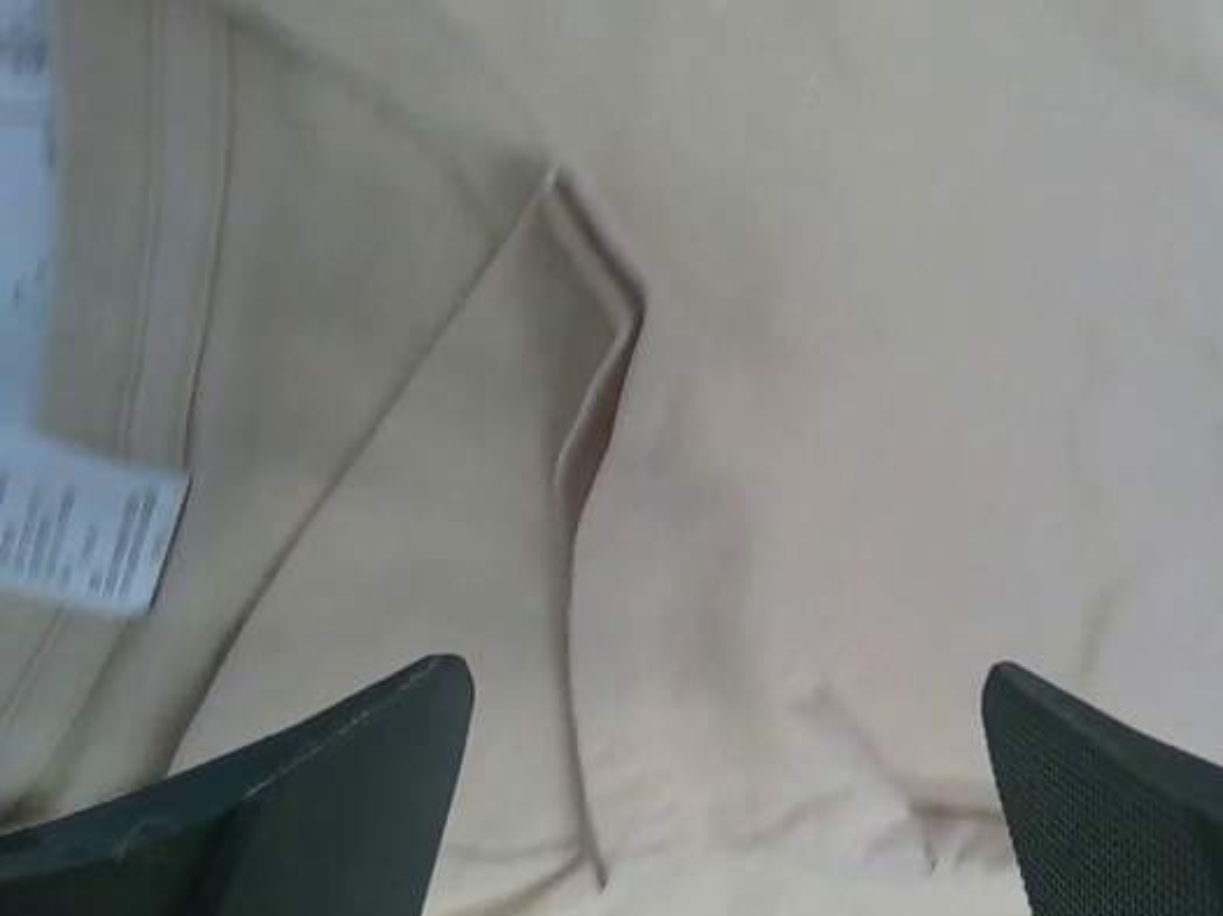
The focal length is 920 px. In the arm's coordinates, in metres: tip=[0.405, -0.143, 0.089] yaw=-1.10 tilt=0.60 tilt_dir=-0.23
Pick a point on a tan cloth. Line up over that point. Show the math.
Tan cloth: at (1063, 343)
Where the gripper would land: (594, 521)
Gap right in the picture ≈ 0.127 m
Gap up in the picture ≈ 0.033 m
Picture right, in the arm's axes = (cos(yaw), sin(yaw)) = (cos(-1.10), sin(-1.10)) = (0.454, -0.891)
Picture up, in the arm's axes = (-sin(yaw), cos(yaw)) = (0.891, 0.454)
Move = gap right · picture right + gap up · picture up = 0.127 · (0.454, -0.891) + 0.033 · (0.891, 0.454) = (0.087, -0.098) m
Target = tip + move = (0.405, -0.143) + (0.087, -0.098) = (0.492, -0.241) m
Distance to move = √(0.087² + (-0.098)²) = 0.131 m
Lined up to begin with (within 0.02 m)? 0.131 ≥ 0.02, so no
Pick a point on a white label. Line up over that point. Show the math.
White label: at (85, 518)
Where the gripper would land: (594, 521)
Gap right in the picture ≈ -0.098 m
Gap up in the picture ≈ 0.015 m
Picture right, in the arm's axes = (cos(yaw), sin(yaw)) = (cos(-1.10), sin(-1.10)) = (0.454, -0.891)
Picture up, in the arm's axes = (-sin(yaw), cos(yaw)) = (0.891, 0.454)
Move = gap right · picture right + gap up · picture up = -0.098 · (0.454, -0.891) + 0.015 · (0.891, 0.454) = (-0.031, 0.094) m
Target = tip + move = (0.405, -0.143) + (-0.031, 0.094) = (0.374, -0.049) m
Distance to move = √((-0.031)² + 0.094²) = 0.099 m
Lined up to begin with (within 0.02 m)? 0.099 ≥ 0.02, so no
